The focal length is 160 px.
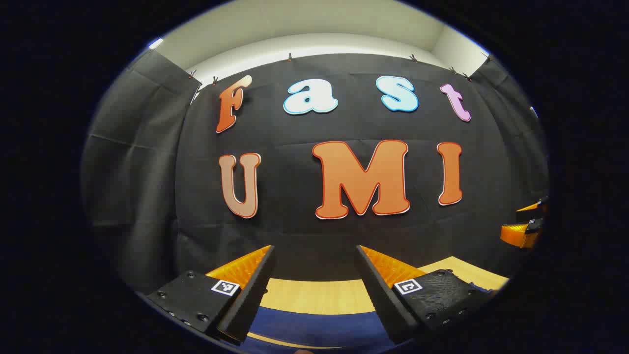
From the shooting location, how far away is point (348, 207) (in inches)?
24.22

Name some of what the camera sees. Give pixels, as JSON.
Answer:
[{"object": "jeans", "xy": [314, 327]}]

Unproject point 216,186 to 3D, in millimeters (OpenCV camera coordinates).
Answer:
(-515, 31, 727)

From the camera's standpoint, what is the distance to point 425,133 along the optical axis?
1.791ft

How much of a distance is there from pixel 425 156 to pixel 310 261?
741mm

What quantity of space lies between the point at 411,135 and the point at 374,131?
0.558 feet

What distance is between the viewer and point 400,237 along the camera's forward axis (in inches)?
22.97

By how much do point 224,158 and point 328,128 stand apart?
0.521 meters

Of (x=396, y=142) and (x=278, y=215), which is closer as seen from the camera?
(x=396, y=142)

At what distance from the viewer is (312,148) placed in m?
0.631

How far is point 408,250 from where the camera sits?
58.1 cm

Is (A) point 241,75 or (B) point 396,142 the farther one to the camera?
(A) point 241,75

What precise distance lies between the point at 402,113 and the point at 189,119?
116.9 centimetres

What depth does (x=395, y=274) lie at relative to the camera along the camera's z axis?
0.083m

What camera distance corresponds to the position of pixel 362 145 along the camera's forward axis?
59.7 cm

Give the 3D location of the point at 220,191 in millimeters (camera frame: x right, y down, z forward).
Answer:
(-492, 67, 731)

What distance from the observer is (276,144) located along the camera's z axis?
651 mm
